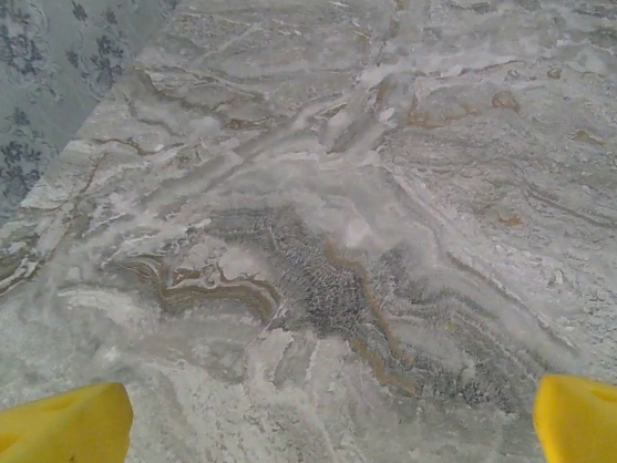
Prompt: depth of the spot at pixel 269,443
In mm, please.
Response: 151 mm

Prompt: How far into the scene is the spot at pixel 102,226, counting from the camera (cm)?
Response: 21.8 cm

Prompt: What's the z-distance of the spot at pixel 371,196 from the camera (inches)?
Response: 8.0 in

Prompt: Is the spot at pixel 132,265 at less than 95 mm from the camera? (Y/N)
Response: N

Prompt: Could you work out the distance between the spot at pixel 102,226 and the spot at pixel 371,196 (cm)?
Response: 13.3 cm

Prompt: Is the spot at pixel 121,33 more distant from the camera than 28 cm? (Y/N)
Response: Y

